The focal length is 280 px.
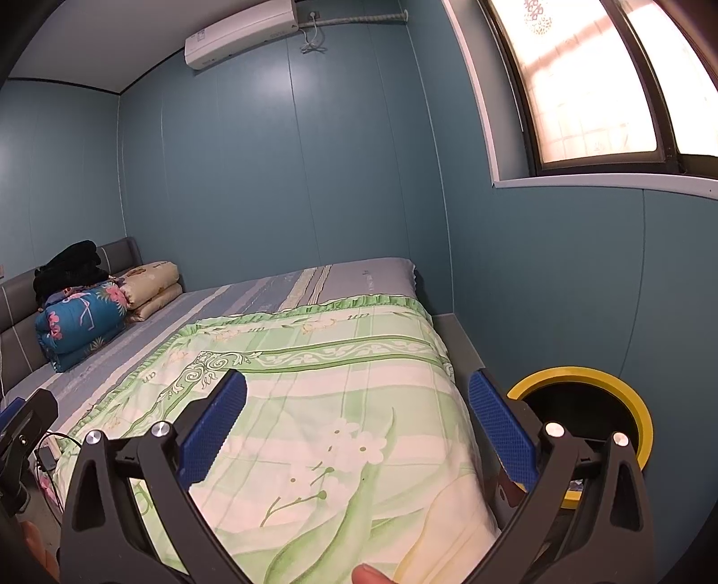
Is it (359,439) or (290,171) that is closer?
(359,439)

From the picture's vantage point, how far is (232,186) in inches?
66.98

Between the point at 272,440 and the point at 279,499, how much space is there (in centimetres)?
13.3

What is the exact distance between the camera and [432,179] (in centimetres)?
159.8

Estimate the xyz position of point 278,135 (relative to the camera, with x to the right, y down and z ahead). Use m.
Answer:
(-0.528, -1.044, 1.573)

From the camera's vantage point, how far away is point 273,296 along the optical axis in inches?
54.44

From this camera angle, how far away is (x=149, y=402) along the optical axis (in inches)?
21.05

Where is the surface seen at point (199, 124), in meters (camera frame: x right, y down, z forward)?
(-1.207, -1.275, 1.547)

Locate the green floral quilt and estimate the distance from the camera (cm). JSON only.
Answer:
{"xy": [323, 395], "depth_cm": 50.7}

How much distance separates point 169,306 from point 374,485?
1.904 metres

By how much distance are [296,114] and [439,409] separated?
1.837 m

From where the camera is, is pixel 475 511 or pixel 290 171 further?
pixel 290 171

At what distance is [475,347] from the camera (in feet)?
4.621

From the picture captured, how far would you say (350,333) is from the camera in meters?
0.717

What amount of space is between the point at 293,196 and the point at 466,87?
4.089 feet

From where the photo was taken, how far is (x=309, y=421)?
445 millimetres

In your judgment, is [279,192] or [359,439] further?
[279,192]

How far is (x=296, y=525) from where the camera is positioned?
0.245 meters
